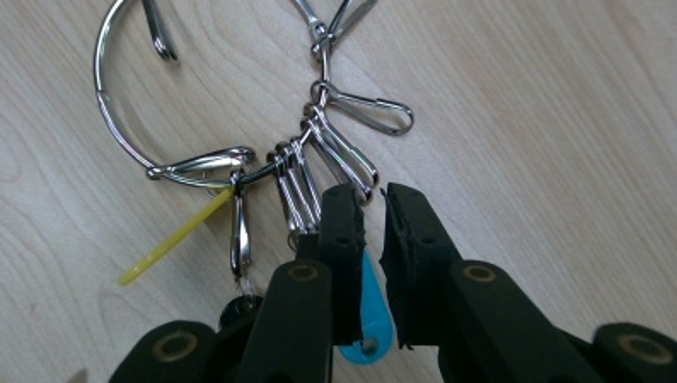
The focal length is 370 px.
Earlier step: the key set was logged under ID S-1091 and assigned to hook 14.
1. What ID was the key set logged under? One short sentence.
The key set was logged under ID S-1091.
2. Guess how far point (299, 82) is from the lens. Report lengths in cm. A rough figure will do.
The camera is 14 cm from point (299, 82).
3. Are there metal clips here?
Yes, several metal clips.
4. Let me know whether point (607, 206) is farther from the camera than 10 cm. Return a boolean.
true
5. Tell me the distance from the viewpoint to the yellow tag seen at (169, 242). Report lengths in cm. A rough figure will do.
I'd estimate 13 cm.
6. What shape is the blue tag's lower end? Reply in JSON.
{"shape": "rounded"}
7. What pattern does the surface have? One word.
Woodgrain
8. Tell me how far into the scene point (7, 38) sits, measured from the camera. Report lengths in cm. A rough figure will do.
Point (7, 38) sits about 14 cm away.
